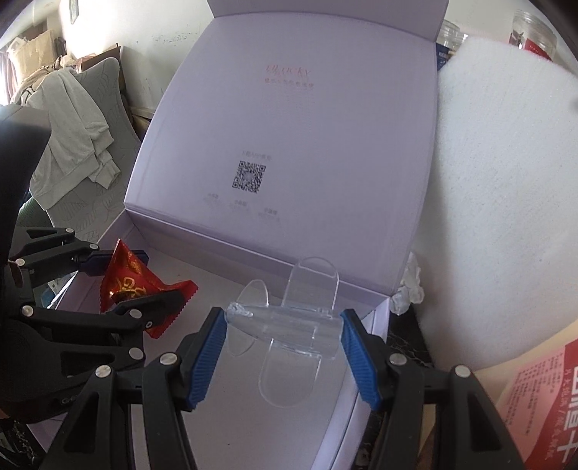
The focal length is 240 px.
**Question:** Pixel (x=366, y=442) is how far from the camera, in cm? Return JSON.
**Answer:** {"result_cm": 11.9}

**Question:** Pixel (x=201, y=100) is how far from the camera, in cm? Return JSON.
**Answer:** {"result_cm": 15.6}

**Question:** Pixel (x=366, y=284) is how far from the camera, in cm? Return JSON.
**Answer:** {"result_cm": 13.5}

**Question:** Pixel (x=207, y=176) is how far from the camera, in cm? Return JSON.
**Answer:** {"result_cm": 15.2}

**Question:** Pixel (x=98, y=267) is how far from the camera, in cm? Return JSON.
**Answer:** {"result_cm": 12.1}

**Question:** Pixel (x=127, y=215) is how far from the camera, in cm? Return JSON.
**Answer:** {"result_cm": 17.1}

